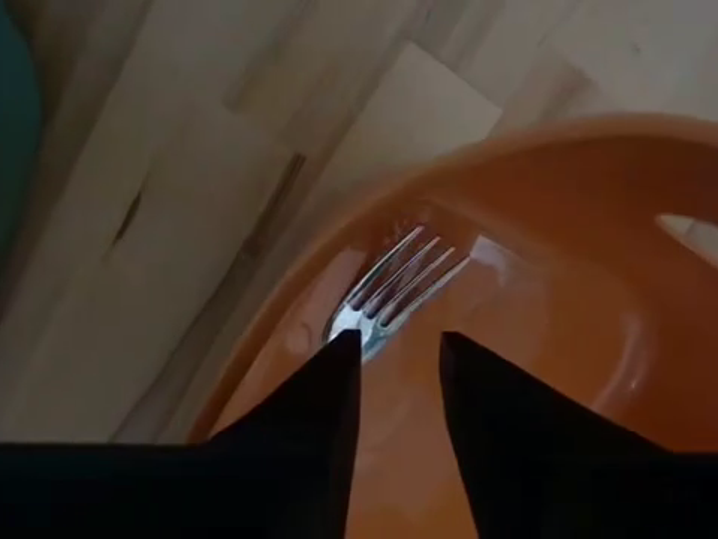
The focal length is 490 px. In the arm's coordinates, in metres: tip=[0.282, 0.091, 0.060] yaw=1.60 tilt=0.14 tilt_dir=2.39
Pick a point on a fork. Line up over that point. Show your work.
Fork: at (377, 316)
Where the gripper would land: (374, 280)
Gap right in the picture: about 0.002 m
Gap up in the picture: about -0.014 m
Picture right, in the arm's axes = (cos(yaw), sin(yaw)) = (cos(1.60), sin(1.60)) = (-0.029, 1.000)
Picture up, in the arm's axes = (-sin(yaw), cos(yaw)) = (-1.000, -0.029)
Move = gap right * picture right + gap up * picture up = 0.002 * (-0.029, 1.000) + (-0.014) * (-1.000, -0.029) = (0.014, 0.002) m
Goal = tip + move = (0.282, 0.091) + (0.014, 0.002) = (0.296, 0.093) m
Distance to move = sqrt(0.014^2 + 0.002^2) = 0.014 m
Lined up before moving (within 0.02 m)? 0.014 < 0.02, so yes
